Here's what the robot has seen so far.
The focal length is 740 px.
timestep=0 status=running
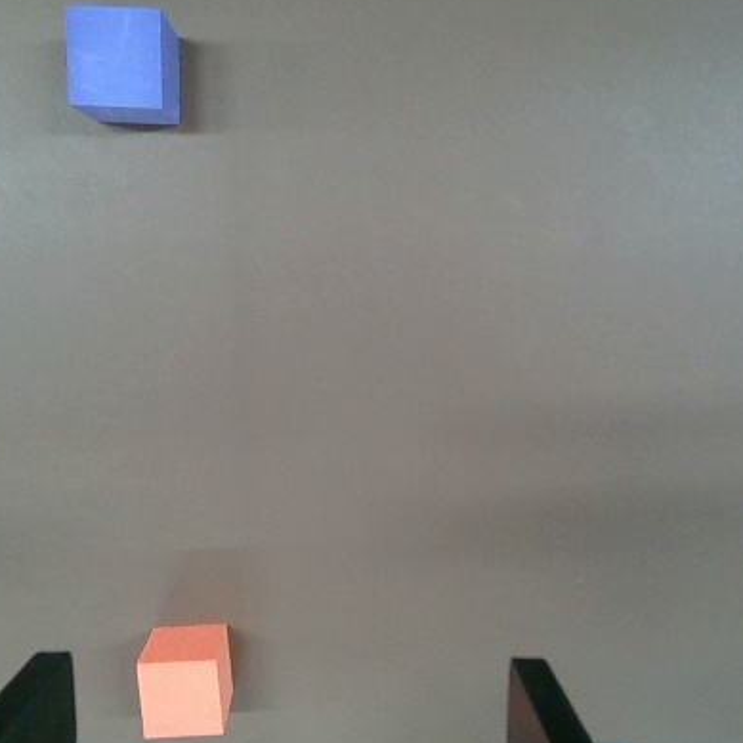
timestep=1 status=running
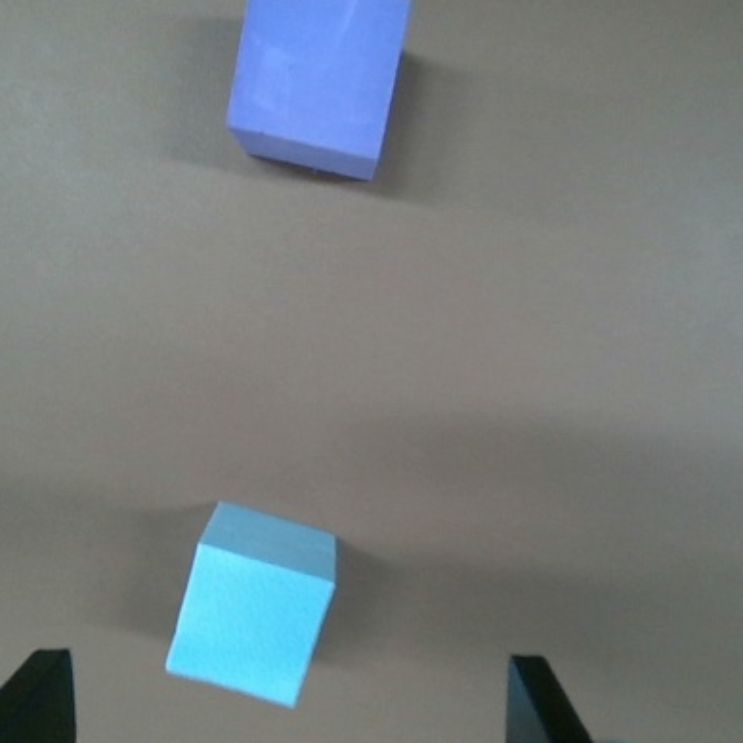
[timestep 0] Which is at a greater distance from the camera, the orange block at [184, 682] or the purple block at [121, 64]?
The orange block.
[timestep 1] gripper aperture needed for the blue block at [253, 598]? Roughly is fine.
2 inches.
